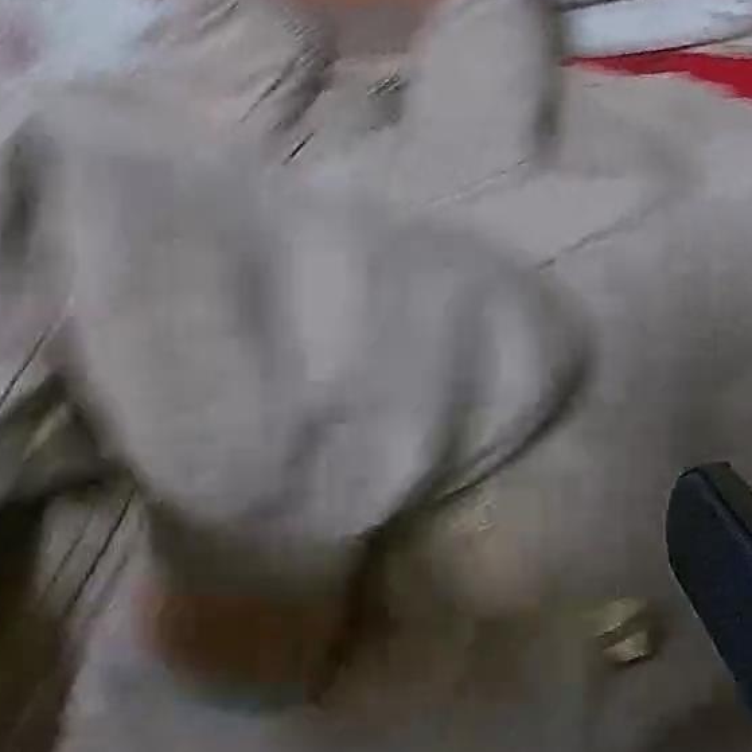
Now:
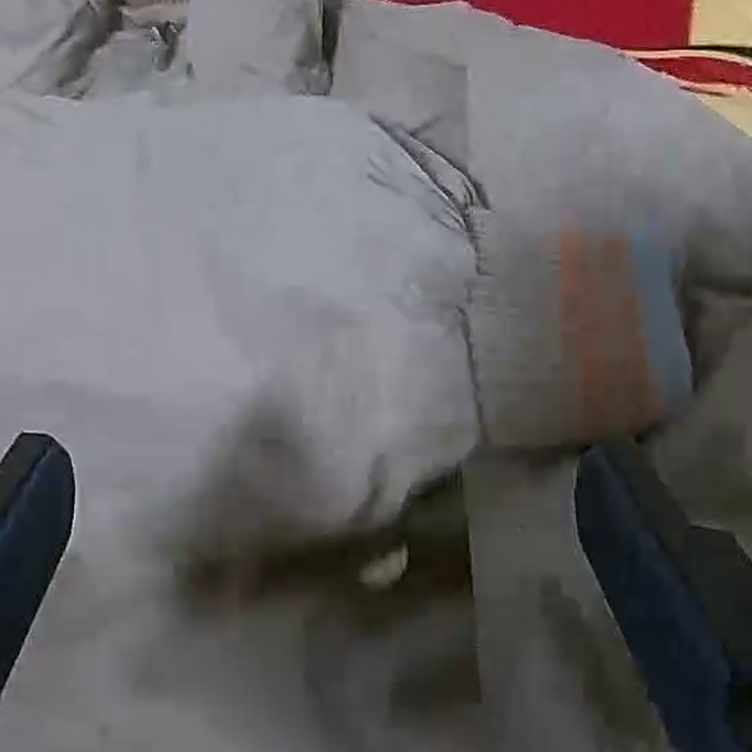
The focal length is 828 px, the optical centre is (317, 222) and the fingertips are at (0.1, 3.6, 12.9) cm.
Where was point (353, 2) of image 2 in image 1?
[574, 70]
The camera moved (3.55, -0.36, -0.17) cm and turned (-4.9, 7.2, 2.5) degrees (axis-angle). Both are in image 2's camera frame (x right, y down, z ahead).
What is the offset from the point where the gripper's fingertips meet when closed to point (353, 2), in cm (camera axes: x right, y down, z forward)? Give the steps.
In image 1: (574, 70)
Lens distortion: too large to triangulate
Estimated depth ≈ 29.8 cm
Right of the camera ≈ 1.3 cm
Down from the camera ≈ -8.1 cm
Offset = (right, down, depth) - fingertips = (1.3, -8.1, 29.8) - (0.1, 3.6, 12.9) = (1.2, -11.7, 16.9) cm
Would the fingertips close on that exact spot? no
